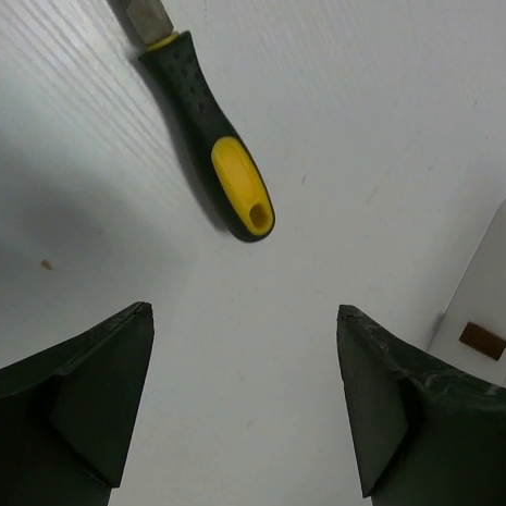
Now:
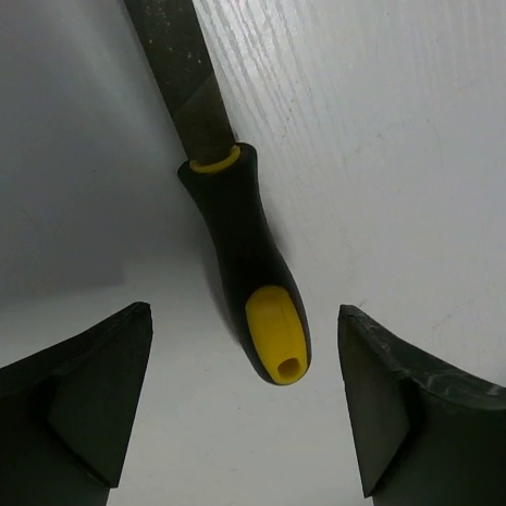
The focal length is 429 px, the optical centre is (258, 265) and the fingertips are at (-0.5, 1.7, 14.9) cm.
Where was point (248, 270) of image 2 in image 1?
[206, 126]
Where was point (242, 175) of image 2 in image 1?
[184, 48]
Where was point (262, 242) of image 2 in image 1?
[210, 103]
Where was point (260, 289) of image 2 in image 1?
[219, 140]
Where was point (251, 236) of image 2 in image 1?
[201, 98]
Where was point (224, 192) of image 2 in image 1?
[174, 62]
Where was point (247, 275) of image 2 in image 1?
[206, 131]
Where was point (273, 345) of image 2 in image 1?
[240, 189]
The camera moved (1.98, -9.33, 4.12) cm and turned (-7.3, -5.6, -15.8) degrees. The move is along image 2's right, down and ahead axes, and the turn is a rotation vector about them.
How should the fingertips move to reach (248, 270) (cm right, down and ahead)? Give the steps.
Same point in image 1: (206, 126)
Lens distortion: small
Corrected for the turn = (206, 126) rotated by (7.3, 5.6, 15.8) degrees = (296, 60)
Shift in y = 60 − 270 = -210 px
Pixels from centre = 60 − 265 = -205 px
Depth = (focal length × move down − pixels from centre × move ahead) / shift = (429 × (-9.33) − (-205) × 4.12) / (-210) = (-4002.57 − (-844.6)) / (-210) = -3157.97 / (-210) = 15.0 cm
Right of the camera = (x − centre x) × depth / focal length = (248 − 258) × 15.0 / 429 = -0.3 cm
Down from the camera = (y − centre y) × depth / focal length = (270 − 265) × 15.0 / 429 = 0.2 cm
From the fingertips = (right, down, depth) − fingertips = (-0.3, 0.2, 15.0) − (-0.5, 1.7, 14.9) = (0.2, -1.5, 0.1) cm
Between the fingers? maybe
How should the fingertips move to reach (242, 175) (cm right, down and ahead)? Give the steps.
Same point in image 1: (184, 48)
Lens distortion: small
Corrected for the turn = (184, 48) rotated by (7.3, 5.6, 15.8) degrees = (296, -31)
Shift in y = -31 − 175 = -206 px
Pixels from centre = -31 − 265 = -296 px
Depth = (focal length × move down − pixels from centre × move ahead) / shift = (429 × (-9.33) − (-296) × 4.12) / (-206) = (-4002.57 − (-1219.52)) / (-206) = -2783.05 / (-206) = 13.5 cm
Right of the camera = (x − centre x) × depth / focal length = (242 − 258) × 13.5 / 429 = -0.5 cm
Down from the camera = (y − centre y) × depth / focal length = (175 − 265) × 13.5 / 429 = -2.8 cm
From the fingertips = (right, down, depth) − fingertips = (-0.5, -2.8, 13.5) − (-0.5, 1.7, 14.9) = (0.0, -4.5, -1.4) cm
Between the fingers? no
